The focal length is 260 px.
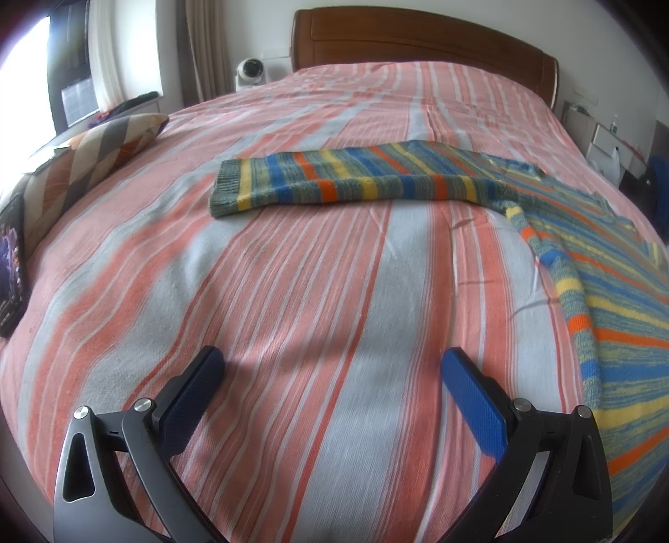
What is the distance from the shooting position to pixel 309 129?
0.281 m

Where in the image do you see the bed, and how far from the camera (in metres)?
(292, 292), 0.112 metres

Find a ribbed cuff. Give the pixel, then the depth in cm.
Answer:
(228, 188), 16.9 cm

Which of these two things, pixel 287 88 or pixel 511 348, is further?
pixel 287 88

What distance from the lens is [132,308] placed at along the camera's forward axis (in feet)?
0.324

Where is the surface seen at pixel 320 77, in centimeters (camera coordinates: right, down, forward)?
(-5.2, -97.5, 99.9)

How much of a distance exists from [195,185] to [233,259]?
108 millimetres

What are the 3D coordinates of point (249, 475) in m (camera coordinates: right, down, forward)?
(-0.026, 0.064, 0.061)

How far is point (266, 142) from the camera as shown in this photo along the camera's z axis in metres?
0.247

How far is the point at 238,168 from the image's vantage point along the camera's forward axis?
19.5 centimetres

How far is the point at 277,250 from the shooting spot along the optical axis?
130 millimetres

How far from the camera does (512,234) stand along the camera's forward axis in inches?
5.74

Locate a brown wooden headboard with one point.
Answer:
(418, 37)

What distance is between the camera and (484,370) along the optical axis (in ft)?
0.276

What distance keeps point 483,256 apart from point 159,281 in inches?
6.98

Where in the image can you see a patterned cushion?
(100, 154)

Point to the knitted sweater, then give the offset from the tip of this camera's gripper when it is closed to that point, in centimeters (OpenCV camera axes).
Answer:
(356, 179), offset (1.7, -9.9, 3.5)

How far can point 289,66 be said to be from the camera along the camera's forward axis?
4.620 feet

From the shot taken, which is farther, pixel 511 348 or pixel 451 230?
pixel 451 230

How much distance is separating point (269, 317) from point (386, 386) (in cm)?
5.4

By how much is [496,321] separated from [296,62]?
75.80 inches

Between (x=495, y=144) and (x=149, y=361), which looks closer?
(x=149, y=361)
